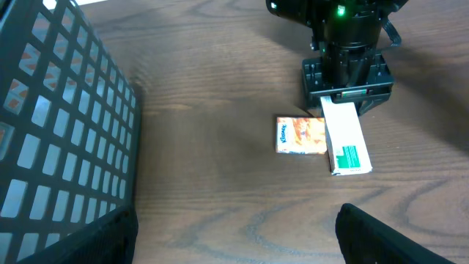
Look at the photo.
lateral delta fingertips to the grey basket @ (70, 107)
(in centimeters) Left: 16.6 centimeters.
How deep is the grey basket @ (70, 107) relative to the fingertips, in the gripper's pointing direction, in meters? 0.153 meters.
